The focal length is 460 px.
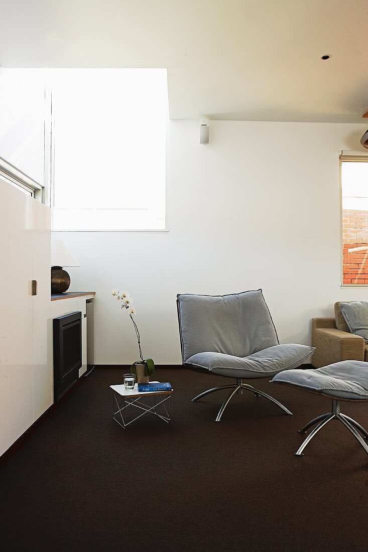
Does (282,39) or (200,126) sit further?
(200,126)

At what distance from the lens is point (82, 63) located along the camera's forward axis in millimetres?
3934

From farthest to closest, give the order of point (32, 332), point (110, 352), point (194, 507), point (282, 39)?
1. point (110, 352)
2. point (282, 39)
3. point (32, 332)
4. point (194, 507)

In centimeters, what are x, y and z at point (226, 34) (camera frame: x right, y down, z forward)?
(32, -181, 342)

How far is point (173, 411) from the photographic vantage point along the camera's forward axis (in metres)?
3.46

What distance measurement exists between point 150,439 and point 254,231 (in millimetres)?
2998

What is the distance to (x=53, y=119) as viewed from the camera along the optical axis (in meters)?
5.21

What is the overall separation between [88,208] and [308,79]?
2659 mm

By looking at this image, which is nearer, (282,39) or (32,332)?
(32,332)

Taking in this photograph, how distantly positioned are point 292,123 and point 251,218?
1.21 m

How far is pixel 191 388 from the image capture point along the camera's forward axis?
13.9 feet

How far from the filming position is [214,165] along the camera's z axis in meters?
5.21

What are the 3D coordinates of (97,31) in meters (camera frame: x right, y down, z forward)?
(-0.65, -1.83, 3.42)

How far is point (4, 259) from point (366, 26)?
2997 mm

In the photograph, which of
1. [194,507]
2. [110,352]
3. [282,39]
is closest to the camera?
[194,507]

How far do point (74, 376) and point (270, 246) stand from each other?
8.64 feet

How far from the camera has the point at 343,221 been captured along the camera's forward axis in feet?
17.5

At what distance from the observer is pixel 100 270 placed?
16.8ft

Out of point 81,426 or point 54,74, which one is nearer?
point 81,426

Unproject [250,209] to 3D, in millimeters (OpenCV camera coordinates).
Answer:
(760, -763, 5230)

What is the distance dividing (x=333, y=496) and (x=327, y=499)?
5 cm

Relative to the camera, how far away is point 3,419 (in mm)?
2328

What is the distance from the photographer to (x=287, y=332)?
521 centimetres
